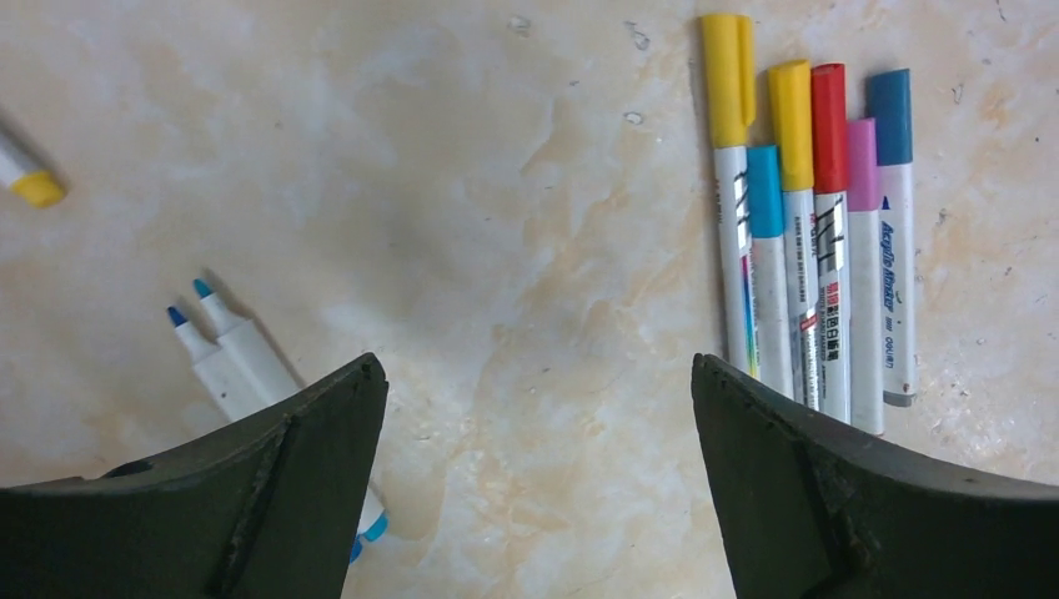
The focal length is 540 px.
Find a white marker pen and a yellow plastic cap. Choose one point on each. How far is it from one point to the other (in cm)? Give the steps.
White marker pen: pixel (888, 86), depth ≈ 17.6 cm
Yellow plastic cap: pixel (38, 187), depth ≈ 16.2 cm
Difference across the image ≈ 27.0 cm
Depth difference = 17.6 - 16.2 = 1.4 cm
Total distance = √(difference across the image² + depth difference²) = √(27.0² + 1.4²) = 27.0 cm
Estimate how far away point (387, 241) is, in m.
0.183
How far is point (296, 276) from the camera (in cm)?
18.3
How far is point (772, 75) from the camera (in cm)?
17.4
